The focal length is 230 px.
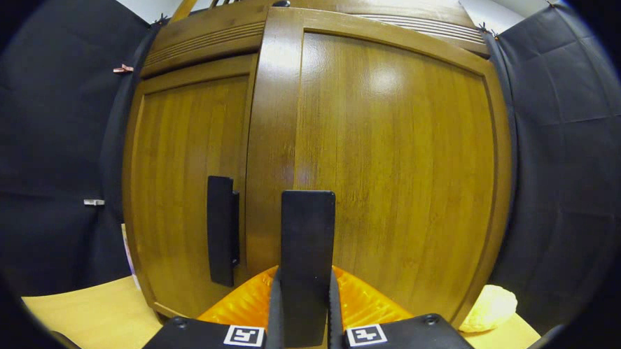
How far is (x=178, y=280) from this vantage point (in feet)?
0.805

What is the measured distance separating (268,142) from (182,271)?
0.793 feet

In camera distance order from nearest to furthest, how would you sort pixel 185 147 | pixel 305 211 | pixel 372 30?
1. pixel 305 211
2. pixel 372 30
3. pixel 185 147

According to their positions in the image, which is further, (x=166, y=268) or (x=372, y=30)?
(x=166, y=268)

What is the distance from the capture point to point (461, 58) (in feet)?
0.577

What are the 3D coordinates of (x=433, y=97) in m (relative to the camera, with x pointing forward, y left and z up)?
(0.180, -0.118, 0.082)

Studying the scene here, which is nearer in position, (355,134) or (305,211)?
(305,211)

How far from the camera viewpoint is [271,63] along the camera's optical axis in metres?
0.169

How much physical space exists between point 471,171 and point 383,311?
169 mm

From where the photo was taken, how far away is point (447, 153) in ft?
0.570

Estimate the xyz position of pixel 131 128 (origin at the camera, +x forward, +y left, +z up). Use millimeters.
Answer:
(266, 281, 80)

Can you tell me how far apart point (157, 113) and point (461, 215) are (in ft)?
1.306

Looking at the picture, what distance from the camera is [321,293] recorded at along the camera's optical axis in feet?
0.374

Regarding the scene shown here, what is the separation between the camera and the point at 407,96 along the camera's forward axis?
182 mm

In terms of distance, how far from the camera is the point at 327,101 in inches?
6.62

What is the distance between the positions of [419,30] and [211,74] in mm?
266

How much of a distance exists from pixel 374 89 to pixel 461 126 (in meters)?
0.093

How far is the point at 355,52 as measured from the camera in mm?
169

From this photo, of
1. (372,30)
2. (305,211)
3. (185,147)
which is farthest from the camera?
(185,147)

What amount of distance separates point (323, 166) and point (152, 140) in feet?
0.825

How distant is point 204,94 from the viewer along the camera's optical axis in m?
0.241

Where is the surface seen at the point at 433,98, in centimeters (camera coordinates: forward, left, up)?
(18.0, -11.8, 8.1)

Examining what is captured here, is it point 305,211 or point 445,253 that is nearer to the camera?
point 305,211
